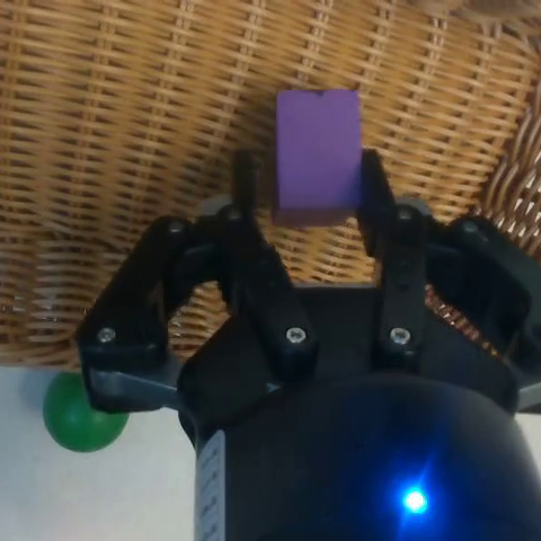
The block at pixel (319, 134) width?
27 millimeters.
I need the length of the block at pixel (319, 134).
45 millimeters.
